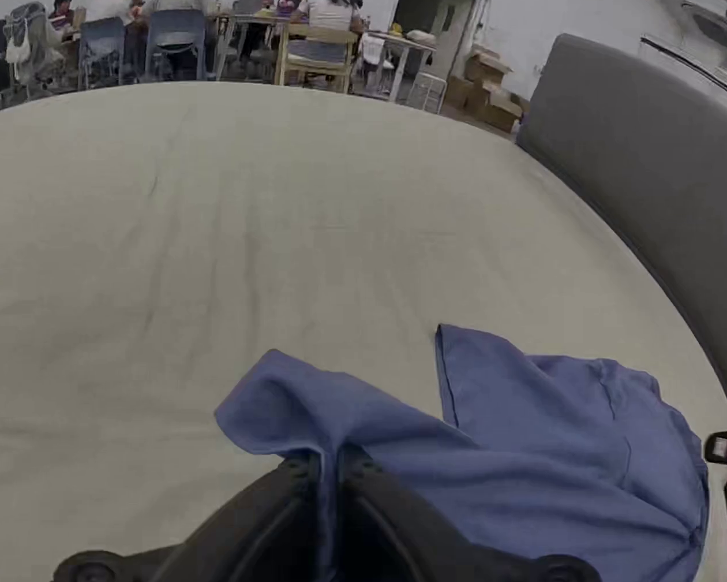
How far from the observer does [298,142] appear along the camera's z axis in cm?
52.7

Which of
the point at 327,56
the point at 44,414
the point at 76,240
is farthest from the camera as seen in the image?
the point at 327,56

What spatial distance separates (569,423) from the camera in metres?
0.229

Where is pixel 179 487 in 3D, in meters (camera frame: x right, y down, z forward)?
(-0.104, 0.114, 0.147)

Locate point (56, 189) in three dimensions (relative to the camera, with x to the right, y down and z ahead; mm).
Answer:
(-406, -147, 296)

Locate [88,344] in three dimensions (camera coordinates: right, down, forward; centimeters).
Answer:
(-20.5, 3.8, 18.6)

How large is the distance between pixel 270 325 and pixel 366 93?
149.92 inches

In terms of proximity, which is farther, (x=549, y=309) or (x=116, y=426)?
(x=549, y=309)

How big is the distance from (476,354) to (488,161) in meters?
0.659

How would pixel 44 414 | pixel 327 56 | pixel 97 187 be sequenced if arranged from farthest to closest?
pixel 327 56 → pixel 97 187 → pixel 44 414

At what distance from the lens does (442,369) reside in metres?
0.265

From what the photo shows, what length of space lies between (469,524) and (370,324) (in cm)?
17.5

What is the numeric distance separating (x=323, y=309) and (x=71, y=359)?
21.0 cm

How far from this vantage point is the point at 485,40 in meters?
4.692

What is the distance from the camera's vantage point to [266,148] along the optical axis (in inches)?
19.05

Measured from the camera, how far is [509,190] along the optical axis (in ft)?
2.130

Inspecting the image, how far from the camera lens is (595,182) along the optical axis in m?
0.816

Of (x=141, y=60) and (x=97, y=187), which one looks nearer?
(x=97, y=187)

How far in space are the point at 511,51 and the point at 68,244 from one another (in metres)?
7.344

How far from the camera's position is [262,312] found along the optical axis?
0.840 ft

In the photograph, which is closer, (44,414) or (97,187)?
(44,414)

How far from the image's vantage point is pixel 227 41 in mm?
2332

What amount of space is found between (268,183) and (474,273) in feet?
0.924
